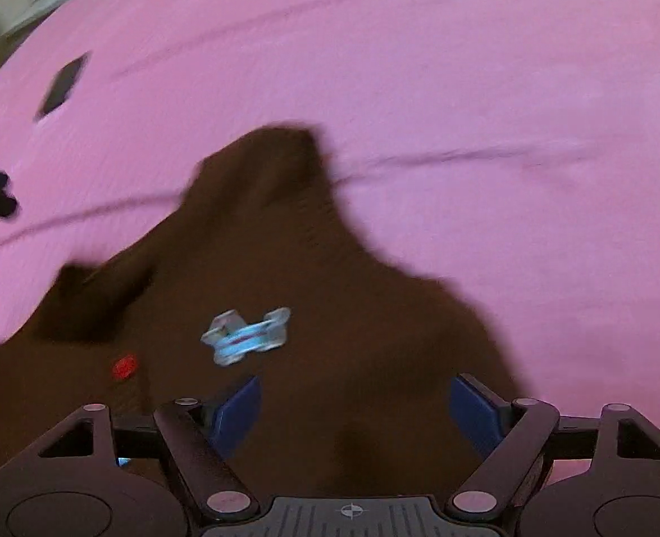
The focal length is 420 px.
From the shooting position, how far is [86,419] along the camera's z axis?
77 mm

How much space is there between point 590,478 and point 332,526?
0.04 meters

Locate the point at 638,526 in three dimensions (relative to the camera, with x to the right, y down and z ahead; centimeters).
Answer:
(4.5, 3.8, 3.9)

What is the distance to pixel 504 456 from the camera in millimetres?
67

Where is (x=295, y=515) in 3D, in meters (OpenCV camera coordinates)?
(-0.006, 0.037, 0.055)

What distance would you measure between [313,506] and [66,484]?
0.04 metres

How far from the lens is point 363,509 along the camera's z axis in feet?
0.18

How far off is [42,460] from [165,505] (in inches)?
1.16

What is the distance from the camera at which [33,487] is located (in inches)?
1.97

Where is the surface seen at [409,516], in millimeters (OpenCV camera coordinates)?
(11, 37, 53)

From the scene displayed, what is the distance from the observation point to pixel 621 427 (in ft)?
0.24

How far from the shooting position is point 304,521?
0.05 metres

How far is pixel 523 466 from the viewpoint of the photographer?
63 mm

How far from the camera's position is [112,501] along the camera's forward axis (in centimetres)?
5.2

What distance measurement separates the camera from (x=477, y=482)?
6.0cm
